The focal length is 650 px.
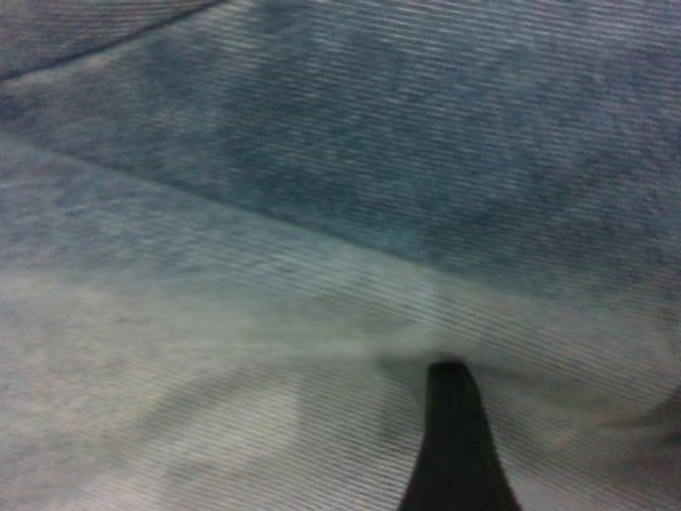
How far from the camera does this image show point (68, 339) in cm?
12.4

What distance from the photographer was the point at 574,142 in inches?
4.77

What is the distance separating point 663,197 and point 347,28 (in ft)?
0.22

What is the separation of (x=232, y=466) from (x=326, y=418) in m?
0.02

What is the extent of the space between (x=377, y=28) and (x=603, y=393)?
0.262 feet

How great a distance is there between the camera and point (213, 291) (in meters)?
0.12

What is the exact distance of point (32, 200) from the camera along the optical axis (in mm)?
122

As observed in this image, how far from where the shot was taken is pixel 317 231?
0.12 metres

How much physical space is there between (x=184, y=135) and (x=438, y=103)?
47 millimetres

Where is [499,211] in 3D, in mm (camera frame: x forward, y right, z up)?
(121, 28, 9)

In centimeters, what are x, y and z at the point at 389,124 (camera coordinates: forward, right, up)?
(12.0, 0.8, 2.6)

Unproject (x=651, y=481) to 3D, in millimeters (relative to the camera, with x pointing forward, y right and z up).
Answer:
(127, 59, -42)

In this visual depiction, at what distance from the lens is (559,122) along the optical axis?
4.77 inches

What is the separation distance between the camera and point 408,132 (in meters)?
0.12

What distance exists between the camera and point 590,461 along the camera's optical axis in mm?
128

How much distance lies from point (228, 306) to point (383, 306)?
30 millimetres

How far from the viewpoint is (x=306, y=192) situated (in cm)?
12.1

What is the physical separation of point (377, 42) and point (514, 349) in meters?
0.06
